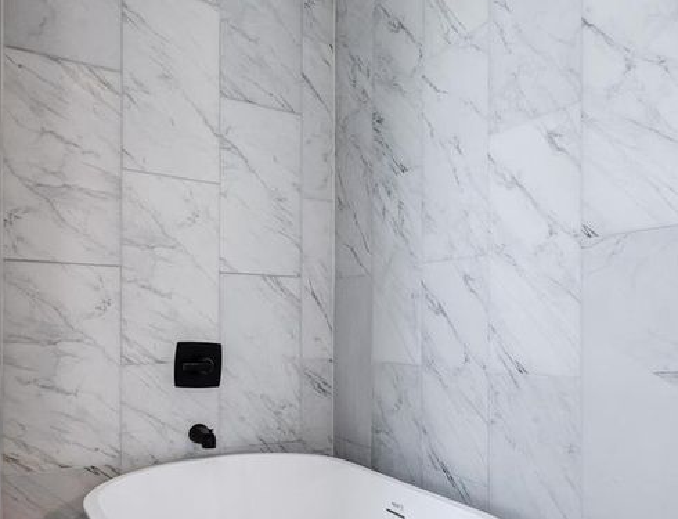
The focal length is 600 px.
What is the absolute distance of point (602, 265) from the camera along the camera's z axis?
1.25 metres

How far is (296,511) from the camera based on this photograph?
6.02 ft

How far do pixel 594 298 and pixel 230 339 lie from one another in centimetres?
118

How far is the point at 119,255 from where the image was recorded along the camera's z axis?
184cm

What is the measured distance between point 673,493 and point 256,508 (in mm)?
1195

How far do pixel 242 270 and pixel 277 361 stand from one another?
0.34 m

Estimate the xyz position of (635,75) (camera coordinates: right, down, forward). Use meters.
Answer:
(0.58, -0.36, 1.22)

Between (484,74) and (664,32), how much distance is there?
486 mm

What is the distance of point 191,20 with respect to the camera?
6.69ft

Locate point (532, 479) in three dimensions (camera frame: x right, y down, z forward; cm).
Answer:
(45, 51, 137)

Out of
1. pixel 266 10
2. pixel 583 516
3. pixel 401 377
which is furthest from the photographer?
pixel 266 10

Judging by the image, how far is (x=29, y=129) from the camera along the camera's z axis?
1.75 meters

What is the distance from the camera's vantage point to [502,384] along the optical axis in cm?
147

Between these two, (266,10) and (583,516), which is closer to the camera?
(583,516)

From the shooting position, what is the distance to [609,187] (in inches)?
49.3

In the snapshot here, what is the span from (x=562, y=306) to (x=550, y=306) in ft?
0.11

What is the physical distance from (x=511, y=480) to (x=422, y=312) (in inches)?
21.3

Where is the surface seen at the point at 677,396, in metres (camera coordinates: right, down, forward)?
(0.62, 0.25, 1.10)

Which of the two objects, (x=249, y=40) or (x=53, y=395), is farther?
(x=249, y=40)

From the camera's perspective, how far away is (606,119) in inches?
49.8

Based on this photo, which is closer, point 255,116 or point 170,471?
point 170,471

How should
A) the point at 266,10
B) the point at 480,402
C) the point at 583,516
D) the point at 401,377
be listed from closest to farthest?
the point at 583,516 < the point at 480,402 < the point at 401,377 < the point at 266,10

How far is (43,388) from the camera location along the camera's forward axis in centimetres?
169
